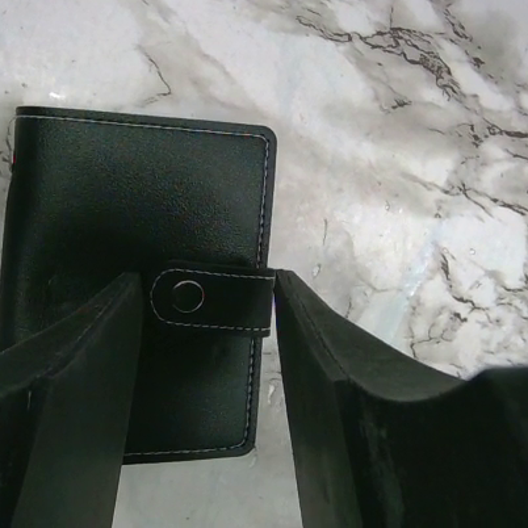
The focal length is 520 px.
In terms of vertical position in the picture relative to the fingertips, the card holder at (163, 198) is further up.
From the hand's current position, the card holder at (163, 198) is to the left.
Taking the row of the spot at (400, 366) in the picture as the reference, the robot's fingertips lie above it.
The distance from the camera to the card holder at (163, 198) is 0.151 metres.
